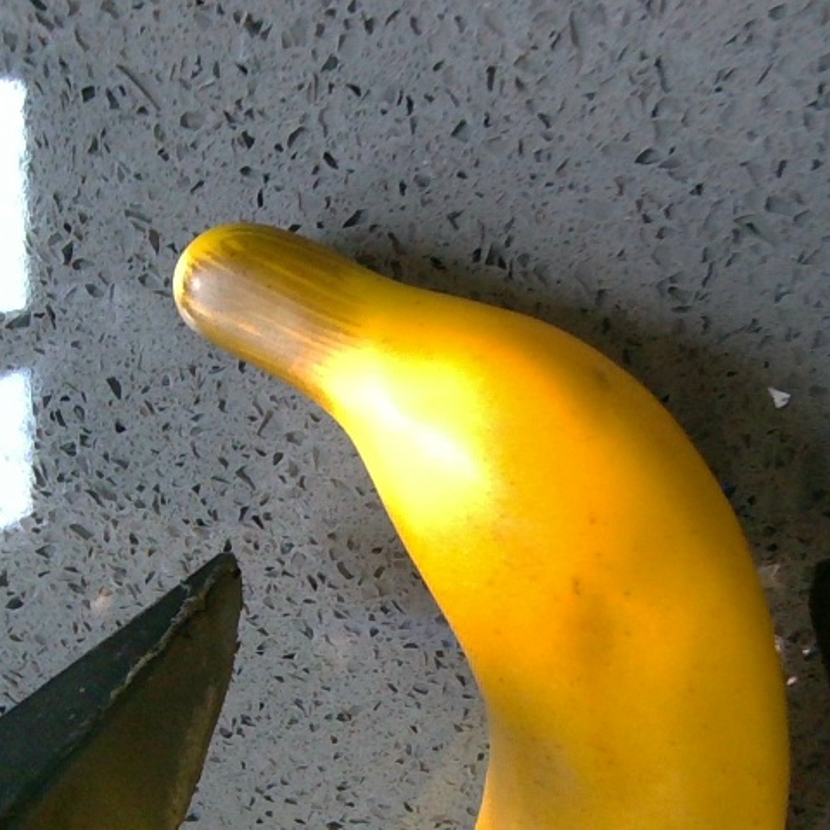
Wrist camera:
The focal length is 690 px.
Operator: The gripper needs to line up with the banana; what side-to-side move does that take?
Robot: My estimate is 0.1 inches to the right.
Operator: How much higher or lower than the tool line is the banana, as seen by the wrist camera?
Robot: Nudge it 0.8 inches up.
